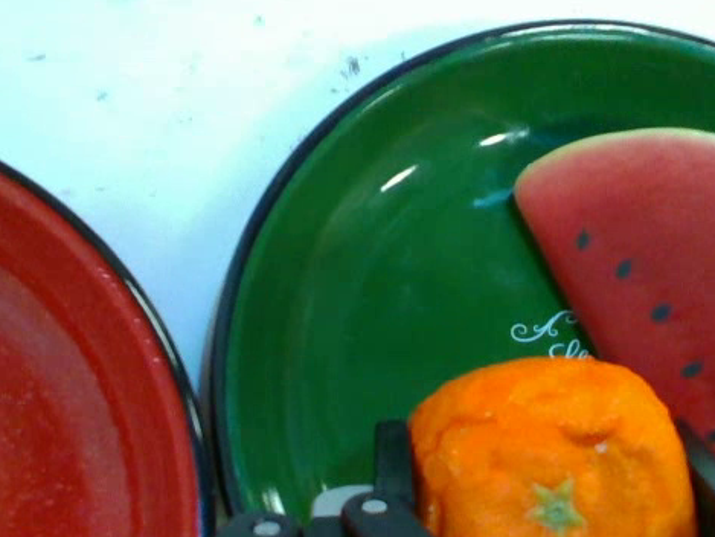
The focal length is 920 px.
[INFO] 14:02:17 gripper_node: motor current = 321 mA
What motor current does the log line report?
321 mA

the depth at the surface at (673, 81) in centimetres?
Somewhere near 28.8 cm.

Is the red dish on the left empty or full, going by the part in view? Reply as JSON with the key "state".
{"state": "empty"}

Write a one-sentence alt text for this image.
A gripper holds an orange fruit over a green plate with a watermelon slice on it, next to a red plate.

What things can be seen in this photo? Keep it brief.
Green plate, red plate, orange fruit, watermelon slice, gripper

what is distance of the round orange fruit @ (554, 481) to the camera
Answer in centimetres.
That's 14.6 cm.

